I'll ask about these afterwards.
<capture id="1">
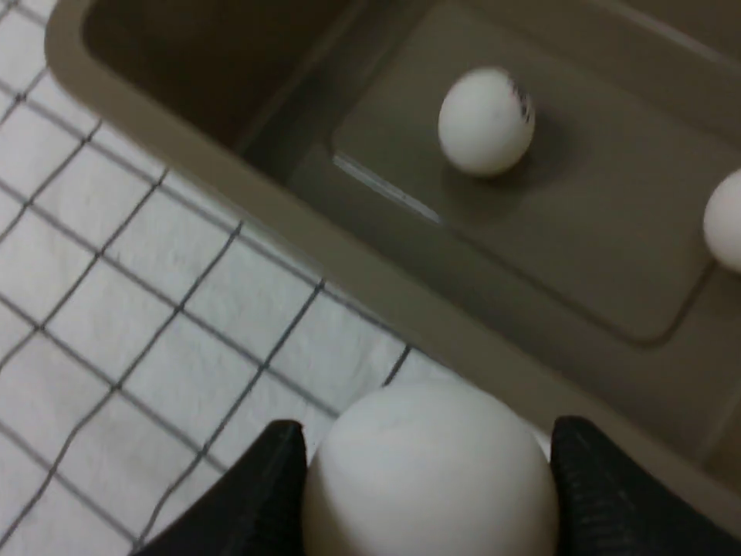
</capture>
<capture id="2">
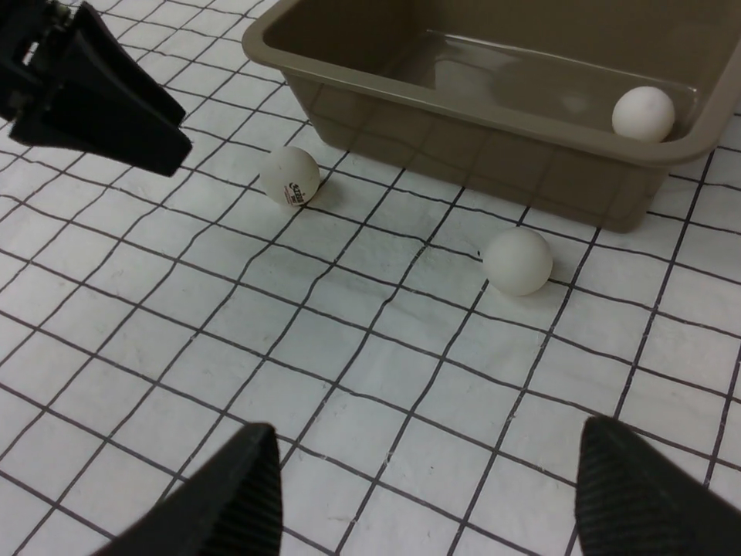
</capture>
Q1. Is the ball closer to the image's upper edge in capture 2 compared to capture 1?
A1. No

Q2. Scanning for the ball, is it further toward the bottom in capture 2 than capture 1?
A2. Yes

